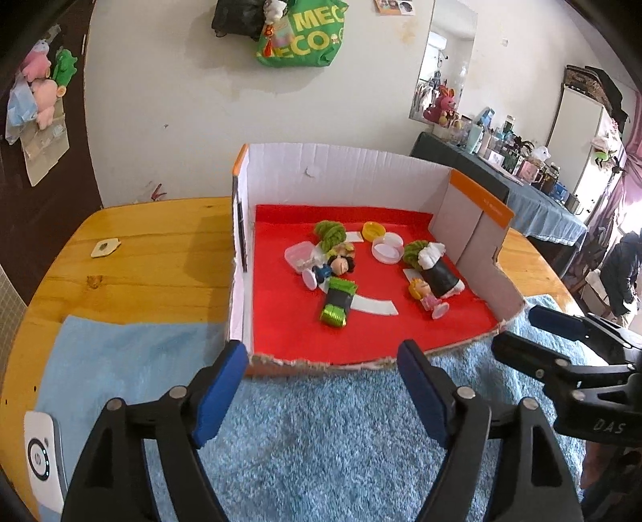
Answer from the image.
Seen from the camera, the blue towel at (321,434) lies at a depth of 5.7 inches.
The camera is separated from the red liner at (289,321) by 8.1 inches.
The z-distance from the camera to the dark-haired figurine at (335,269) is 9.5 inches.
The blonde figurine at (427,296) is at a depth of 9.1 inches.
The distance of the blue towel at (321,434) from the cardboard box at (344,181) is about 10.5 inches.
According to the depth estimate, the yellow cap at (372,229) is 12.3 inches from the camera.
